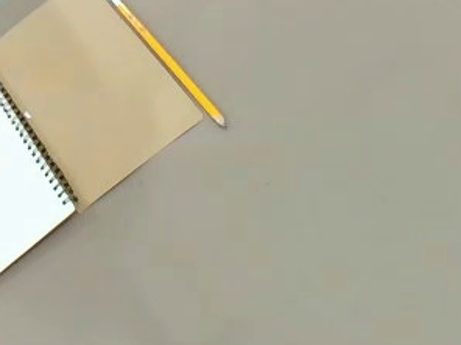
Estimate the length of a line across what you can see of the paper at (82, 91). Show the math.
Real size ≈ 13.0 cm
Edges: (35, 128), (144, 45)
Size in pixels = √((144 − 35)² + (128 − 45)²) = 137 px
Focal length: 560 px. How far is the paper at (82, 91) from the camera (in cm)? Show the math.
Distance from the camera = focal length × real size ÷ size in pixels = 560 × 13.0 ÷ 137 = 53.1 cm
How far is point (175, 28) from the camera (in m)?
0.518
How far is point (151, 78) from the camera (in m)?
0.510
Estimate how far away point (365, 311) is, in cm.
43.9
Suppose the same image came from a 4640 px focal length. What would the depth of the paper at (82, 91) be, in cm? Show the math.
Distance from the camera = focal length × real size ÷ size in pixels = 4640 × 13.0 ÷ 137 = 440.3 cm
